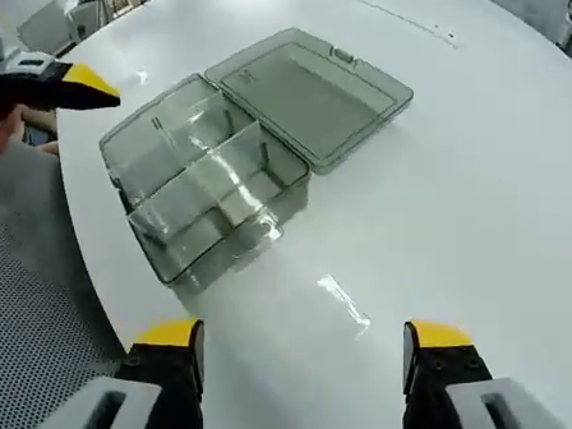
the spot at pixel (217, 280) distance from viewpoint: 0.187 metres
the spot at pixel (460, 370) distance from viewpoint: 0.062 metres
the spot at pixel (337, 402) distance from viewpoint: 0.144 metres
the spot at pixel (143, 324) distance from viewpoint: 0.174 metres
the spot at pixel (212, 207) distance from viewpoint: 0.213 metres
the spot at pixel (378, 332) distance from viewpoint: 0.162 metres
